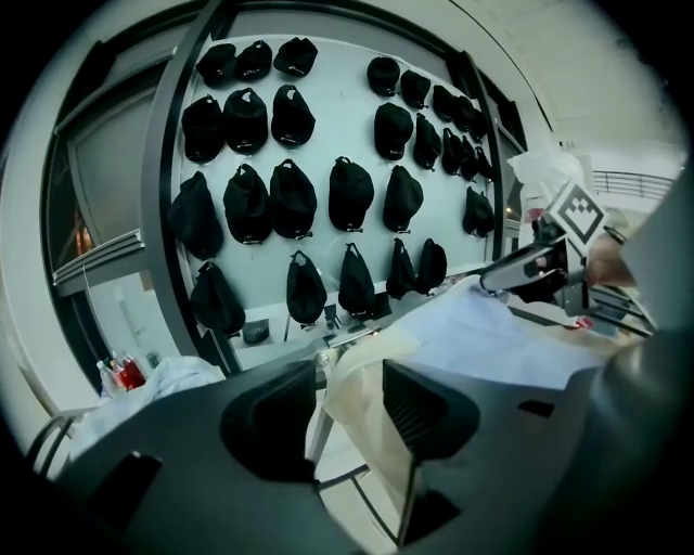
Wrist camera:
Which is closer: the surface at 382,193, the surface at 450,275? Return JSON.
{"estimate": "surface at 382,193"}
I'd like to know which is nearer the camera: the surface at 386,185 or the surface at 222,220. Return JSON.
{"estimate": "surface at 222,220"}
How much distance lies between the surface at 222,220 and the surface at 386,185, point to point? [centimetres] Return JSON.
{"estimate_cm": 61.6}
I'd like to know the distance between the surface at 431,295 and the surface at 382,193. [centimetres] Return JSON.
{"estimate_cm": 55.9}
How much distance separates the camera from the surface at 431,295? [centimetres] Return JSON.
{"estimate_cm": 80.1}
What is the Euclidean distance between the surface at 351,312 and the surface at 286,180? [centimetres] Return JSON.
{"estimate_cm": 53.5}
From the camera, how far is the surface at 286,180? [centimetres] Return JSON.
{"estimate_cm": 42.0}
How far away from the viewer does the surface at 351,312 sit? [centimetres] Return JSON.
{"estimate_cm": 66.5}
